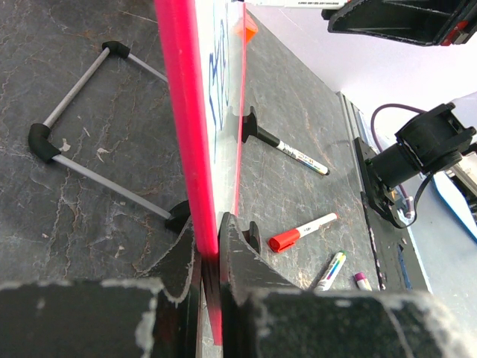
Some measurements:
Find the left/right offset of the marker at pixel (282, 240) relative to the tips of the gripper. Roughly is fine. Right by 6 centimetres
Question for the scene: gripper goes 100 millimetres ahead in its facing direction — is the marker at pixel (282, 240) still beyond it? No
